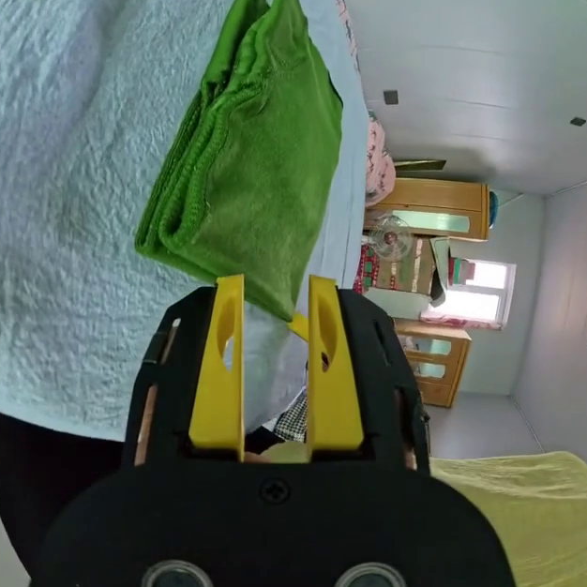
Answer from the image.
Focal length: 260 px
Of the spot at pixel (389, 388) and the spot at pixel (441, 213), the one with the larger depth is the spot at pixel (441, 213).
The Euclidean distance from the spot at pixel (389, 388) to the spot at pixel (441, 213) measures 349.4cm.
The camera sees the spot at pixel (157, 86) at a depth of 14.9cm.
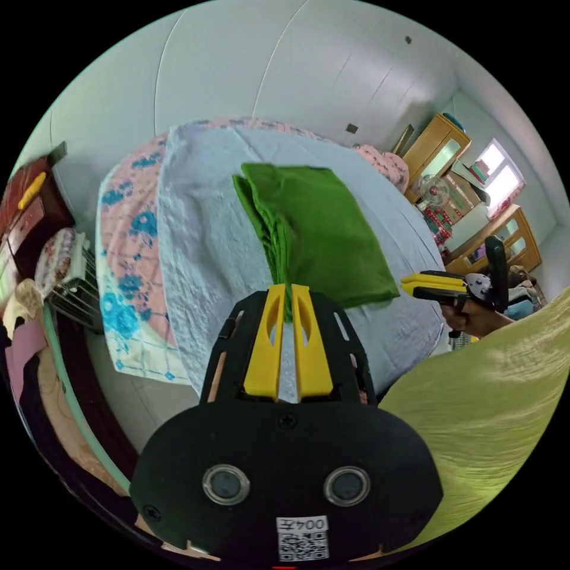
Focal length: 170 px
Of the spot at pixel (162, 234) and the spot at pixel (262, 345), the one with the larger depth is the spot at pixel (162, 234).
The Euclidean distance from the spot at pixel (184, 395) to the spot at pixel (413, 174) measures 363.5cm.
The camera sees the spot at pixel (184, 395) at a depth of 20.4cm.
